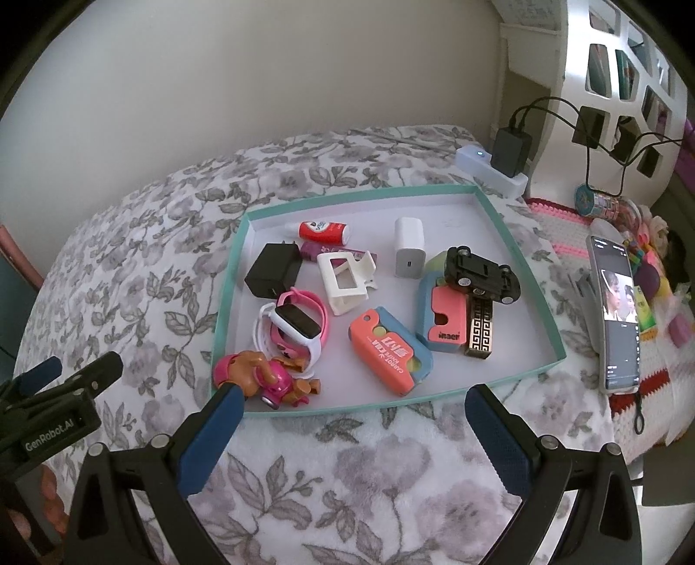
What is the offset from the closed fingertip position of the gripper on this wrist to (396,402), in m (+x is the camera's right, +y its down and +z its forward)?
(0.028, 0.026, 0.038)

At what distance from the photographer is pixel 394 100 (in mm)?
437

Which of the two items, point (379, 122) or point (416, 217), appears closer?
point (416, 217)

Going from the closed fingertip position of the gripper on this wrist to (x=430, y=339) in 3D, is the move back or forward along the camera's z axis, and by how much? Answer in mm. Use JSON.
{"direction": "forward", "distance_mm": 68}

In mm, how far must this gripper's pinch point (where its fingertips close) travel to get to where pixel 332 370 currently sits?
89

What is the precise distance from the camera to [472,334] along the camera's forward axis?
0.200 m

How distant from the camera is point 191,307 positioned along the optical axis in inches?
10.56

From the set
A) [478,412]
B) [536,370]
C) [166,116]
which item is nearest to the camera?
[478,412]

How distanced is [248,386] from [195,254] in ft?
0.761

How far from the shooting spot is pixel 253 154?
452 millimetres

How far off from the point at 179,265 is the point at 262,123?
1.253 ft

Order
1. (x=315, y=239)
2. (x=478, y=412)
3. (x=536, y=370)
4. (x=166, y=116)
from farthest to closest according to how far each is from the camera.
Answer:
(x=166, y=116), (x=315, y=239), (x=536, y=370), (x=478, y=412)

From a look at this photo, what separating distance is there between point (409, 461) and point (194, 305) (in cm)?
27.0

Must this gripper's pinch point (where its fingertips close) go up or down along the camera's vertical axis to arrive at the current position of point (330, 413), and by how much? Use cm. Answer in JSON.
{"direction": "down", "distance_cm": 4.0}

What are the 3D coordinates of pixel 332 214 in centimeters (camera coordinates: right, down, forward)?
(-2.4, -11.2, 30.9)

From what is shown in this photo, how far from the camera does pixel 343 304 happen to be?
0.227 metres

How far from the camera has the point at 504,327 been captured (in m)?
0.215

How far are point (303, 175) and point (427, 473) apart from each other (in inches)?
15.50

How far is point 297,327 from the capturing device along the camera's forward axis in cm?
18.8

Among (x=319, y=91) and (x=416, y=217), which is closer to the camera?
(x=416, y=217)

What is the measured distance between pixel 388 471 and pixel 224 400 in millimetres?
139

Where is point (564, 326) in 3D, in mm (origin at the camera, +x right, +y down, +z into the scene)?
(214, 20, 208)

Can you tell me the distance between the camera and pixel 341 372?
0.213 m

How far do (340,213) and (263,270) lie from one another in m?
0.126

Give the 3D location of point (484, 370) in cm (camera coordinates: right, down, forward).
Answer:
(11.0, 5.3, 19.8)

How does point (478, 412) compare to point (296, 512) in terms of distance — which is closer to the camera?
point (478, 412)

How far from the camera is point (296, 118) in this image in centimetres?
46.5
